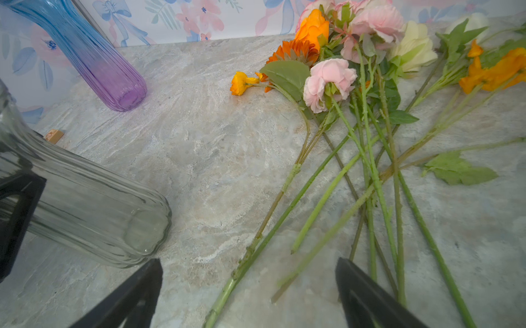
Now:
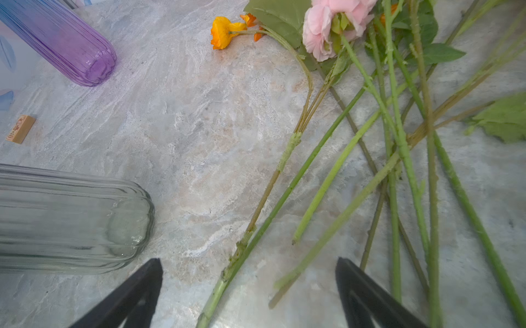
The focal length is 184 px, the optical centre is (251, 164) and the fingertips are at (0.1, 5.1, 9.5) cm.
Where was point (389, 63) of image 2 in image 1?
[365, 121]
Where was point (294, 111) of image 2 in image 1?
[294, 148]
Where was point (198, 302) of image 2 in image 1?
[205, 304]
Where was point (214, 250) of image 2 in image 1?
[223, 257]
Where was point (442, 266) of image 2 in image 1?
[408, 276]
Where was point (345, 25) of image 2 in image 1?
[334, 91]
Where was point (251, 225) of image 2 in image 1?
[258, 234]
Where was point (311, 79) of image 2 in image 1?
[309, 125]
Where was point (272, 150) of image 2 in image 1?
[276, 177]
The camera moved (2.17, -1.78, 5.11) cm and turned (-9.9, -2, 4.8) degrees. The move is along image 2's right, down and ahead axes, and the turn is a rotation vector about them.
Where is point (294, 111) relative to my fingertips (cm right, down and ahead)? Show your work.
Same point in image 1: (294, 148)
Lens distortion: small
Without the rotation = (294, 148) rotated by (9.9, 2, -4.8) degrees = (299, 111)
Disparity in x = 299 - 294 = 5 px, too small to triangulate
Depth by eye ~ 24.3 cm
Right of the camera ~ 5.7 cm
Down from the camera ~ -6.5 cm
Offset = (right, down, depth) - fingertips = (5.7, -6.5, 24.3) - (0.1, 5.1, 9.5) = (5.6, -11.6, 14.8) cm
Between the fingers? no
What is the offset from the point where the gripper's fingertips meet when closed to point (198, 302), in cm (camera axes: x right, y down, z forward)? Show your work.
Same point in image 1: (205, 304)
Lens distortion: small
Without the rotation = (205, 304) rotated by (9.9, 2, -4.8) degrees = (225, 261)
Disparity in y = 261 - 302 = -41 px
Pixels from centre = 261 - 164 = 97 px
Depth = (focal length * move down - pixels from centre * move ahead) / disparity = (184 * (-1.78) - 97 * 5.11) / (-41) = (-327.52 - 495.67) / (-41) = -823.19 / (-41) = 20.1 cm
Right of the camera ~ -5.7 cm
Down from the camera ~ 14.1 cm
Offset = (right, down, depth) - fingertips = (-5.7, 14.1, 20.1) - (0.1, 5.1, 9.5) = (-5.8, 9.0, 10.6) cm
Between the fingers? no
